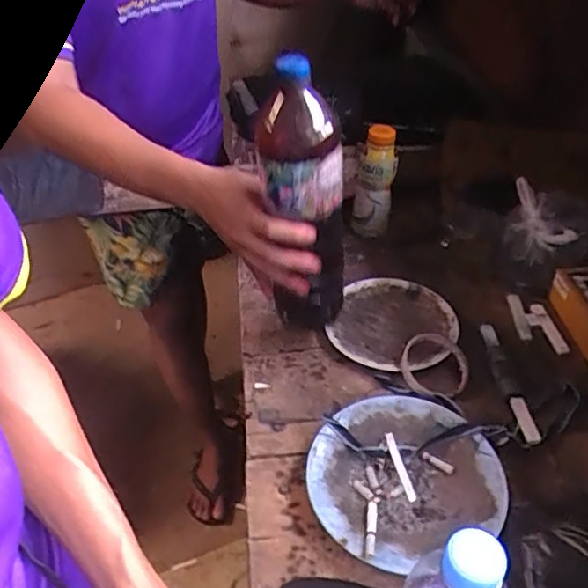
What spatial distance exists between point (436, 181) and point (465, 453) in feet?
1.706

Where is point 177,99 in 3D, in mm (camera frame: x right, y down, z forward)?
(-204, -339, 1032)

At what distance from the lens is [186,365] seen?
1.488m

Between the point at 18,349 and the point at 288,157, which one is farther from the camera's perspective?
the point at 288,157

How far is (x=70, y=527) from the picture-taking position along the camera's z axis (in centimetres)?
42.3

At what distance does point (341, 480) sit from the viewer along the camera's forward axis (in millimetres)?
607

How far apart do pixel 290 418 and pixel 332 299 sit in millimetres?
154

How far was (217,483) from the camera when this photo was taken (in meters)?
1.464

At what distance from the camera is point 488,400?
0.685 m

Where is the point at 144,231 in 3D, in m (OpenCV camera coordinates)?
(-0.288, -0.120, 1.141)

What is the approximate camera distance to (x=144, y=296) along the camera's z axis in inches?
46.57

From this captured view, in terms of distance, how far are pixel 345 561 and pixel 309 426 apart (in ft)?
0.520

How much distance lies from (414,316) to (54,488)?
492mm

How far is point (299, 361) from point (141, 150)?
0.318 m

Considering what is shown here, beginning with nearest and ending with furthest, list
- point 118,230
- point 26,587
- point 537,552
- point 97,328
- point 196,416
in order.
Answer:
point 26,587, point 537,552, point 118,230, point 196,416, point 97,328

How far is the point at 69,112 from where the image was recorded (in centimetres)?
73.4

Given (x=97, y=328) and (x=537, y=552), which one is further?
(x=97, y=328)

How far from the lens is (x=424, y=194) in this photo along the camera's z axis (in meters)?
1.018

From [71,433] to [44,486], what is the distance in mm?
41

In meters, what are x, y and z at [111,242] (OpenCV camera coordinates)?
(-0.351, -0.099, 1.135)

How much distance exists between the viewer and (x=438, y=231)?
0.812 metres

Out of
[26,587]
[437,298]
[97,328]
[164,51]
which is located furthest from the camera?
[97,328]

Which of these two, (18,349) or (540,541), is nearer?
(18,349)
